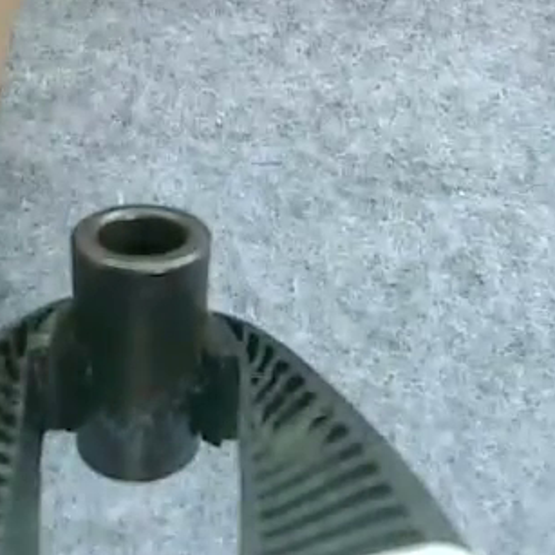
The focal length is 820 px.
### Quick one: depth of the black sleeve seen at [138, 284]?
10.3 cm.

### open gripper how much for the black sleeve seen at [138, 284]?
It's about 2.1 cm across.

